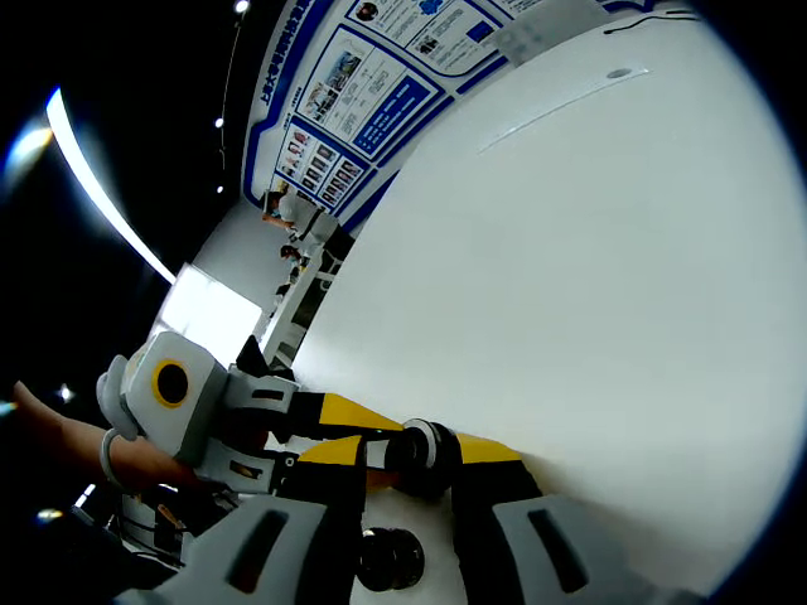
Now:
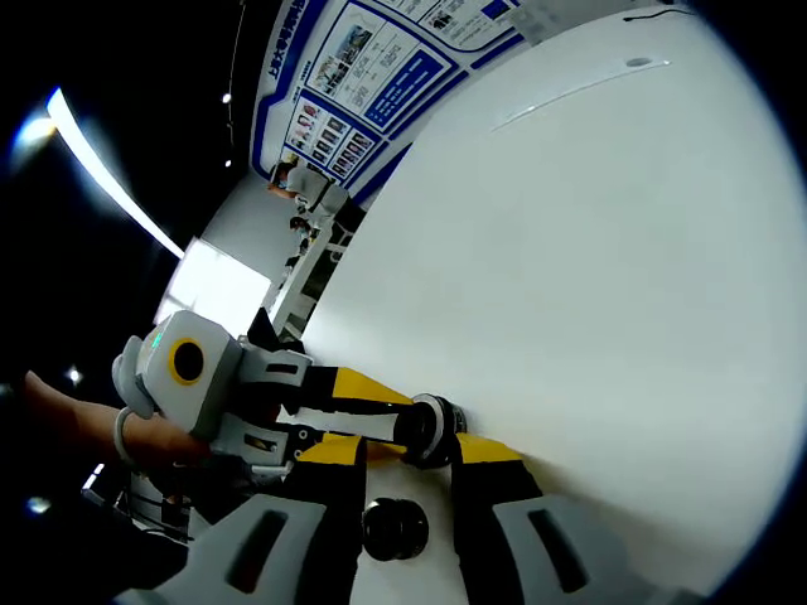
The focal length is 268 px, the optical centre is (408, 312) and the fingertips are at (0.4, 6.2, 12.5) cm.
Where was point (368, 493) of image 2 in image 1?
[365, 513]
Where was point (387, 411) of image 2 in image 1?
[377, 438]
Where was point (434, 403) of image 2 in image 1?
[425, 428]
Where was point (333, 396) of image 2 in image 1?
[320, 422]
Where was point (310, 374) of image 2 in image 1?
[297, 400]
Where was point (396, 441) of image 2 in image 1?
[388, 468]
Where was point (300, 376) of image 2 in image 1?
[287, 402]
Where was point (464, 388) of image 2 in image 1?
[455, 411]
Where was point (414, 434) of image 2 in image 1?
[406, 459]
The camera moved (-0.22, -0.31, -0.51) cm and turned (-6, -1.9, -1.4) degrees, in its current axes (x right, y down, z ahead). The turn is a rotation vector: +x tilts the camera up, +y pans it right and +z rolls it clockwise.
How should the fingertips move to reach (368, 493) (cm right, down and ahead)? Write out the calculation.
Match in image 1: (365, 513)
Lens distortion: too large to triangulate
Depth by eye ≈ 16.4 cm
Right of the camera ≈ -3.0 cm
Down from the camera ≈ 13.5 cm
From the fingertips = (right, down, depth) − fingertips = (-3.0, 13.5, 16.4) − (0.4, 6.2, 12.5) = (-3.4, 7.3, 3.9) cm
Is that point where the fingertips would close? no
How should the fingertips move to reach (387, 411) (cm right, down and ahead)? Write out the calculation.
Match in image 1: (377, 438)
Lens distortion: small
Corrected for the turn = (377, 438) rotated by (6, 1.9, 1.4) degrees = (384, 404)
Disparity in y = 404 − 411 = -7 px, too small to triangulate
Depth by eye ≈ 14.4 cm
Right of the camera ≈ -1.2 cm
Down from the camera ≈ 5.6 cm
From the fingertips = (right, down, depth) − fingertips = (-1.2, 5.6, 14.4) − (0.4, 6.2, 12.5) = (-1.6, -0.6, 1.9) cm
Is that point where the fingertips would close? no
